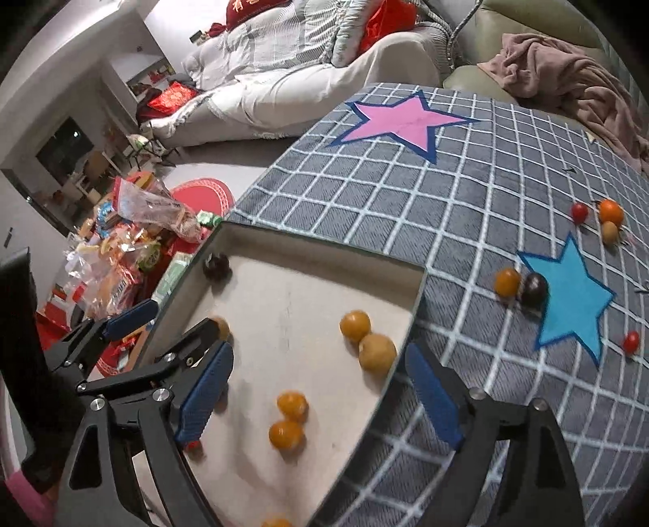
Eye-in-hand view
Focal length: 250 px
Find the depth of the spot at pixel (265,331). 8.0 inches.
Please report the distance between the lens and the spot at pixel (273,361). 7.4 inches.
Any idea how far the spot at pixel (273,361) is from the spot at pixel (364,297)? 3.5 inches.
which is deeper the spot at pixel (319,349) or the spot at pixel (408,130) The spot at pixel (408,130).
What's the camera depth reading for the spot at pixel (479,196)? 8.2 inches.
